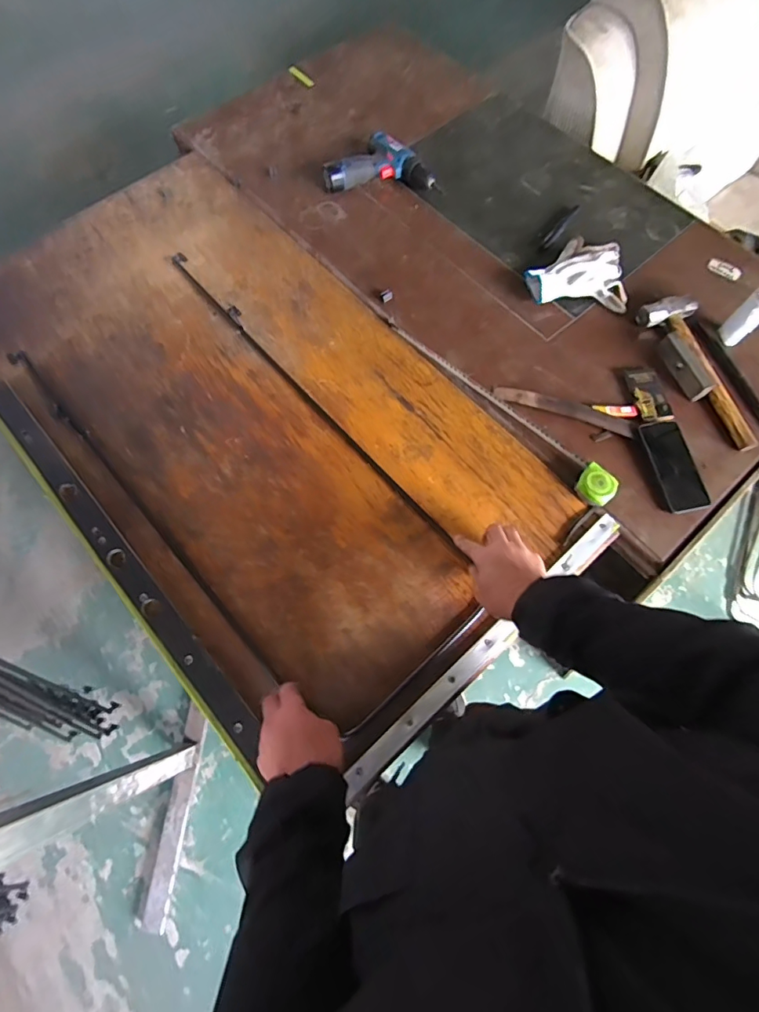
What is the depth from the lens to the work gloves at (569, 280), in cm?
92.2
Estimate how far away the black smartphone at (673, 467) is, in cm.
78.3
